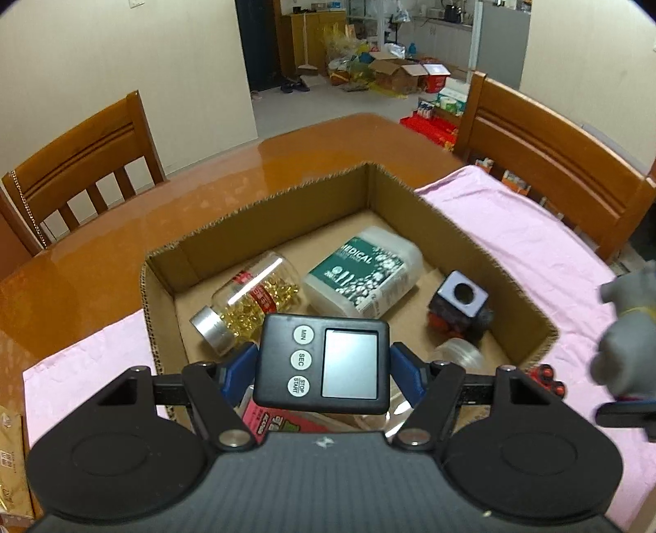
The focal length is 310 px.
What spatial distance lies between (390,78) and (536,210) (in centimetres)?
293.6

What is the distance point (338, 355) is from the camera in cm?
14.4

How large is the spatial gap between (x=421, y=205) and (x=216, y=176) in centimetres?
33.2

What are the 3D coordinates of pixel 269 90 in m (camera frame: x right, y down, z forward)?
(-0.636, -2.121, 2.988)

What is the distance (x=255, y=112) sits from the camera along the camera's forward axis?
2525 millimetres

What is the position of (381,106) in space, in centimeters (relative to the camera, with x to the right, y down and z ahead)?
(52.6, -158.5, 251.5)

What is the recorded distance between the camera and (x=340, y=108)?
247.9 centimetres

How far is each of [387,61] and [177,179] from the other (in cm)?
307.5

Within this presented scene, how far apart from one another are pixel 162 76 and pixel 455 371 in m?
1.994

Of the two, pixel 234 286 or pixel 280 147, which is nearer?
pixel 234 286

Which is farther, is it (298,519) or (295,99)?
(295,99)

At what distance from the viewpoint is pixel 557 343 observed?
24.2 centimetres

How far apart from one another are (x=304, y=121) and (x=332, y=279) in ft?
8.030

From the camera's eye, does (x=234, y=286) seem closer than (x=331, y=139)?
Yes

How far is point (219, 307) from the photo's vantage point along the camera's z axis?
22.6cm

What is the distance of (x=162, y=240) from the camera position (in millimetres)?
362

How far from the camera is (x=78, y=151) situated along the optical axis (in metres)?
0.482

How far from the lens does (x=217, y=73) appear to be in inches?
59.68

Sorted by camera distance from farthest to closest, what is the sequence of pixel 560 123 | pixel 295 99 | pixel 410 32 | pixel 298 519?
pixel 410 32
pixel 295 99
pixel 560 123
pixel 298 519

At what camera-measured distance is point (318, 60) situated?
3036 mm

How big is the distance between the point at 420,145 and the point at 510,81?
1.741 m

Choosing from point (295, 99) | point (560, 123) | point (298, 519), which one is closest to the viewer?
point (298, 519)

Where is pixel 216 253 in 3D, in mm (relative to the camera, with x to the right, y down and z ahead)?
(-107, -22, 289)
